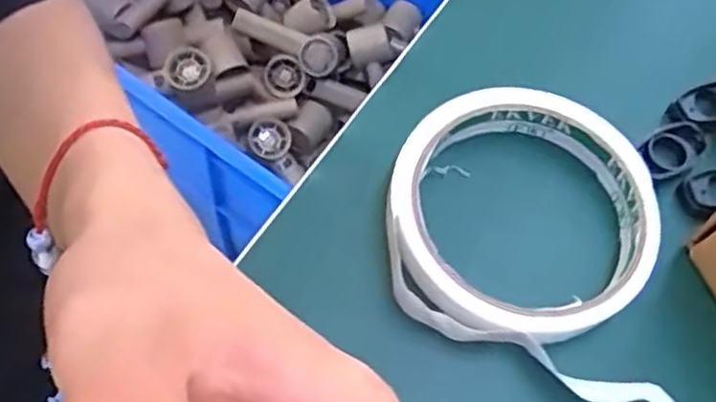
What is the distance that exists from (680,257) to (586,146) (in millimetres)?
53

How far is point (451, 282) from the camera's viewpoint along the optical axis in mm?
226

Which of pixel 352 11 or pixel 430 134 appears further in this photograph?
pixel 352 11

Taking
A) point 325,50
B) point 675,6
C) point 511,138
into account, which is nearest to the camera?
point 511,138

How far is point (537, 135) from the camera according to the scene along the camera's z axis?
10.70 inches

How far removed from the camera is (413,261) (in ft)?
0.76

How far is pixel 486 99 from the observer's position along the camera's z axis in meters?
0.26

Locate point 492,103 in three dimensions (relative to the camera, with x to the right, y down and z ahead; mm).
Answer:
(50, -36, 259)

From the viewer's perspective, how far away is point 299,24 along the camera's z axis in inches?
39.24

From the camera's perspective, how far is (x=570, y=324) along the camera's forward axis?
223 millimetres

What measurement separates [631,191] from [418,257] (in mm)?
83

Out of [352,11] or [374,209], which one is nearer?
[374,209]

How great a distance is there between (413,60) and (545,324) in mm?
119

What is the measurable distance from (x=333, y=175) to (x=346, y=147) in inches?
0.47

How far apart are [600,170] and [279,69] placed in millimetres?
752

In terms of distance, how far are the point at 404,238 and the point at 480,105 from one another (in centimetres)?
6.2

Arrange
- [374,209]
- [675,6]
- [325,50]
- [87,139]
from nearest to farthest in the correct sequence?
[87,139], [374,209], [675,6], [325,50]

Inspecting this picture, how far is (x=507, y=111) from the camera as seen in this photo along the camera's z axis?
262mm

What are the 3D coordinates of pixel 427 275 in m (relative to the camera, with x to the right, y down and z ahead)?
(0.023, 0.024, 0.228)

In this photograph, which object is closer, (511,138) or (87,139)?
(87,139)

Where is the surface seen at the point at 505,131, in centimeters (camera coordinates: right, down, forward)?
(5.7, -2.7, 27.1)

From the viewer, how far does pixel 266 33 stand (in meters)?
0.96

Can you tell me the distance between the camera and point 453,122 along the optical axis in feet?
0.83
